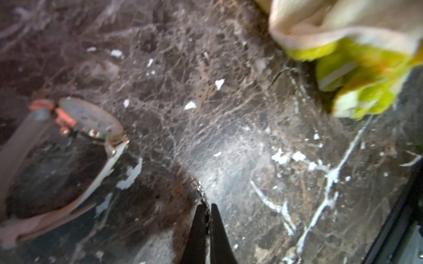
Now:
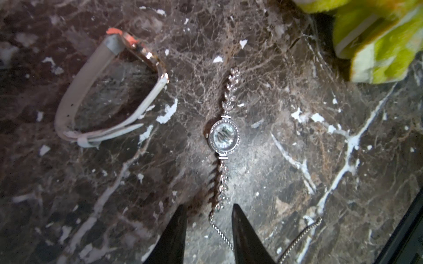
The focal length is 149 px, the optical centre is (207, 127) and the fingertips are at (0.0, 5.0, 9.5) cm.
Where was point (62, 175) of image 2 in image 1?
out of view
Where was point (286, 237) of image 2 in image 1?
out of view
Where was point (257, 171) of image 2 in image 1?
[235, 223]
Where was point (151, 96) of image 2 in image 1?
[102, 175]
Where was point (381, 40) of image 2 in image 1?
[364, 86]
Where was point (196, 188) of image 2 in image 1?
[168, 253]
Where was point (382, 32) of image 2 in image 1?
[366, 84]
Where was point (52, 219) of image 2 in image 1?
out of view
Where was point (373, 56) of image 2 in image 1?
[356, 97]
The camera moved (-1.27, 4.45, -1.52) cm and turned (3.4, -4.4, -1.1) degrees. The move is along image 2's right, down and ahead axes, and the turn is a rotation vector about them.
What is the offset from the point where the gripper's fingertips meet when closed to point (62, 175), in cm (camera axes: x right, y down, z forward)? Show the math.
Match in image 1: out of view, so can't triangulate
Depth by eye: about 9.6 cm
Right of the camera: about -9.4 cm
Down from the camera: about 2.9 cm
From the fingertips = (right, down, depth) - fingertips = (-9.4, 2.9, 9.6) - (0.0, 5.0, 9.5) = (-9.4, -2.1, 0.1) cm
Between the fingers? no
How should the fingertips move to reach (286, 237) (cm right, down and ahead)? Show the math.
Match in image 1: out of view, so can't triangulate
Depth by eye: about 13.4 cm
Right of the camera: about 7.1 cm
Down from the camera: about 9.3 cm
From the fingertips = (right, down, depth) - fingertips = (7.1, 9.3, 13.4) - (0.0, 5.0, 9.5) = (7.1, 4.3, 3.9) cm
Between the fingers? no
